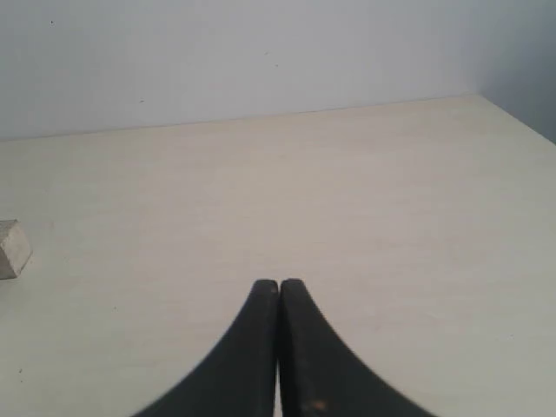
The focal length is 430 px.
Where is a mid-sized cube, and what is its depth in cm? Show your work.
Position in the image: (16, 251)
Edge pixels: (16, 220), (16, 276)
Span in the image = 276 − 220 = 56 px
Physical span ≈ 5.2 cm
Distance from the camera = focal length × physical span / span in the image = 430 × 5.2 / 56 = 39.9 cm
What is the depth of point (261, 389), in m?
0.068
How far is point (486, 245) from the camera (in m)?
0.400
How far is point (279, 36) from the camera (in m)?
0.602
